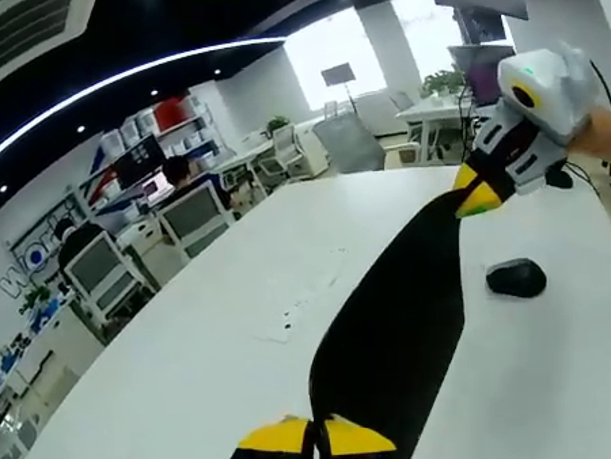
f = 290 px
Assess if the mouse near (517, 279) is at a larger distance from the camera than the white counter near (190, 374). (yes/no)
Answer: no
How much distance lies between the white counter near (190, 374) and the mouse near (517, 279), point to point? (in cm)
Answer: 57.2 cm
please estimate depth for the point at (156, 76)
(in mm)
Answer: 3982 mm
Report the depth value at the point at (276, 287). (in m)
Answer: 0.592 m
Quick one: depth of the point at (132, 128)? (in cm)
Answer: 404.2 cm
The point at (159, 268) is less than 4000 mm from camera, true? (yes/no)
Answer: yes
